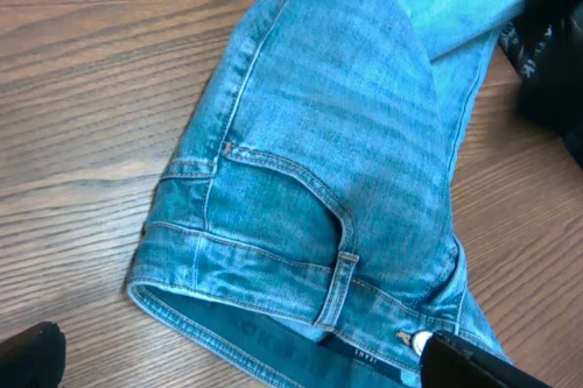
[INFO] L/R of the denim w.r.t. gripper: right
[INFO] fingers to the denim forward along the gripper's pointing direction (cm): 12.6
